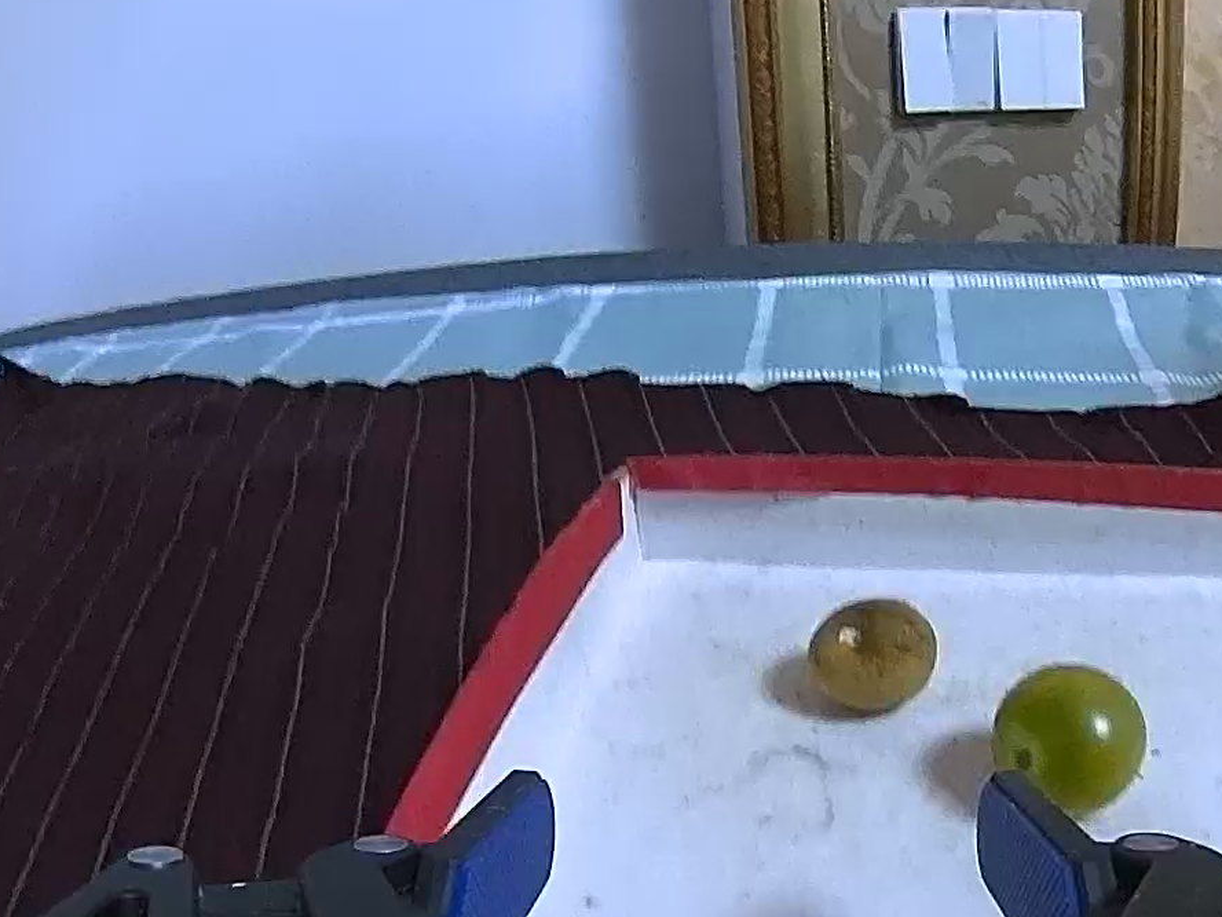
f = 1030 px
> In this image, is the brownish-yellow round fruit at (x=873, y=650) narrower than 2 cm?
No.
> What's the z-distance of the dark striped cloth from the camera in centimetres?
Roughly 31.1 cm.
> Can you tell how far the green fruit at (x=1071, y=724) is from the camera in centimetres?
Roughly 20.8 cm.
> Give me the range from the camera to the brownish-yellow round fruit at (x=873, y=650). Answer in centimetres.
Roughly 24.3 cm.
